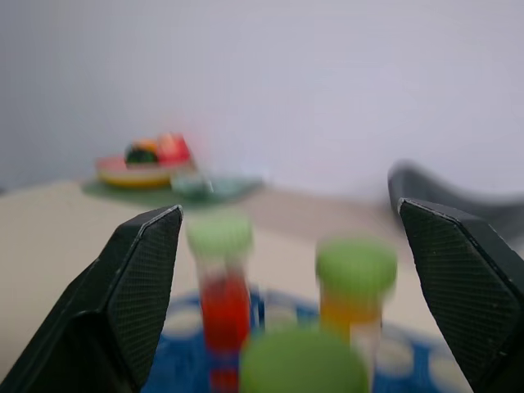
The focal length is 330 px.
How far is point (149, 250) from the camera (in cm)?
7.3
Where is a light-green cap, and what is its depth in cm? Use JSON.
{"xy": [355, 268], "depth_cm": 12.5}
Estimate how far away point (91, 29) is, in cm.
79.7
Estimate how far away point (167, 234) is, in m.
0.087
